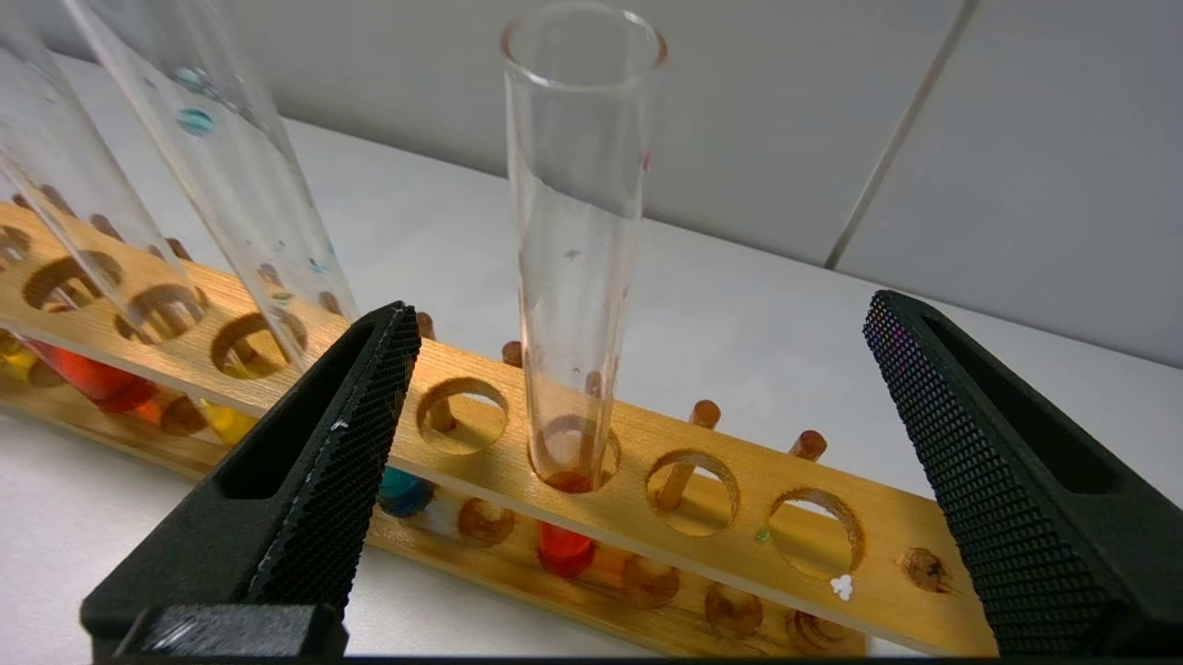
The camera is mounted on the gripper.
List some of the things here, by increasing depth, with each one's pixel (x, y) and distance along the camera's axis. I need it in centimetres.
- glass test tube: [542, 84]; 6.0 cm
- glass test tube: [182, 68]; 7.7 cm
- glass test tube: [60, 165]; 11.7 cm
- wooden test tube rack: [711, 542]; 13.6 cm

